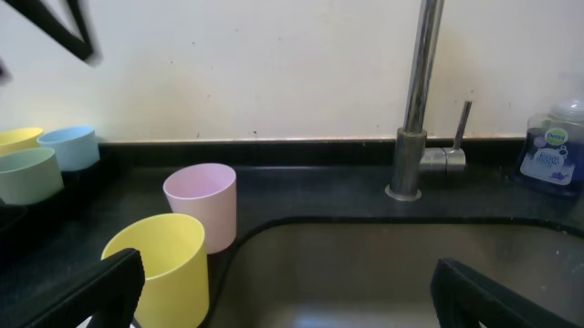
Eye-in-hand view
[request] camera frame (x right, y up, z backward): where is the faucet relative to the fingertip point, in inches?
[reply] (6.4, 1.6, -11.2)
